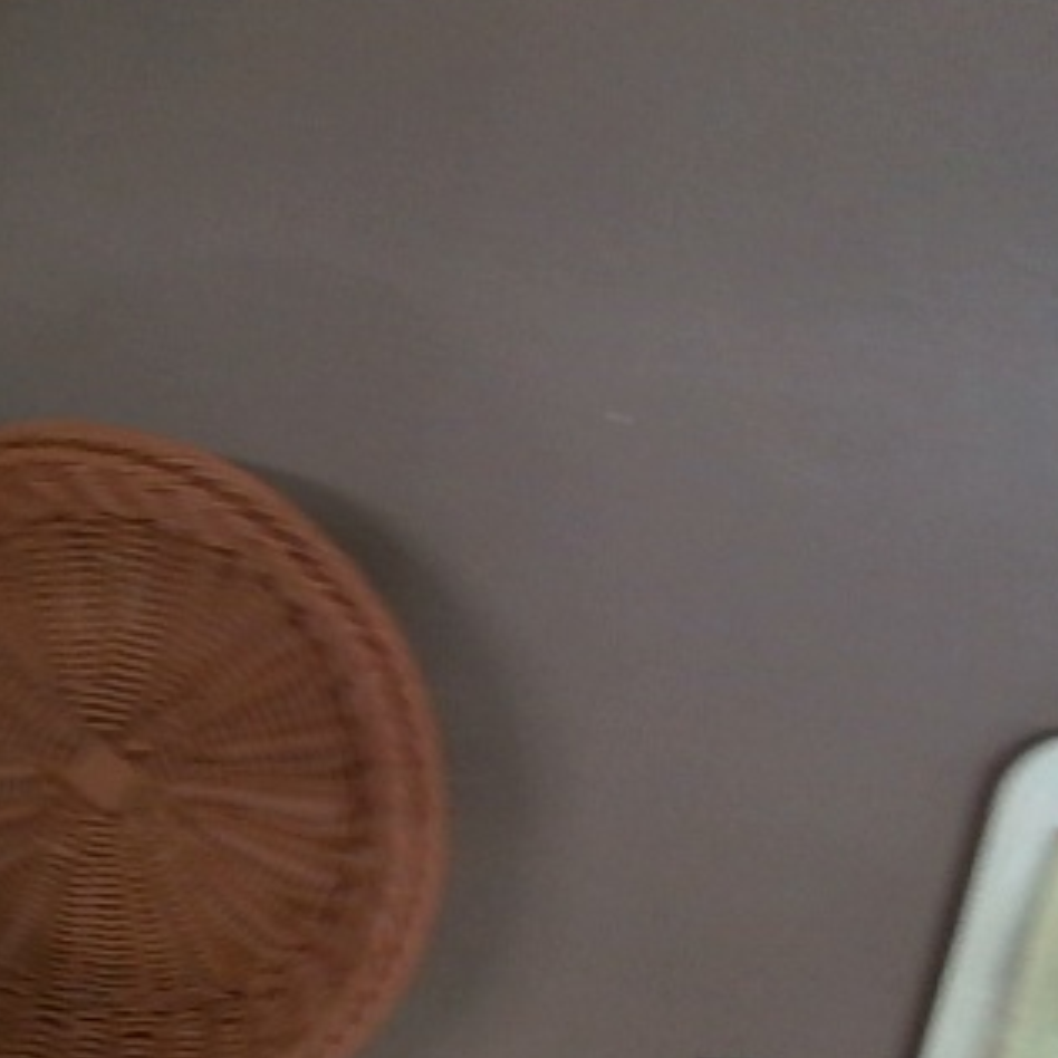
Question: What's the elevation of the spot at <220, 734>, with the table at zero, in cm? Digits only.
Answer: 1.6

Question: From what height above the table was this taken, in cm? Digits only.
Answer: 52.0

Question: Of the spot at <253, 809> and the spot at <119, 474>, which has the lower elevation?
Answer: spot at <253, 809>

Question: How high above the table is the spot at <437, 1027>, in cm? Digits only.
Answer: 0.0

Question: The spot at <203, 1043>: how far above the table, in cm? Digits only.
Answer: 3.2

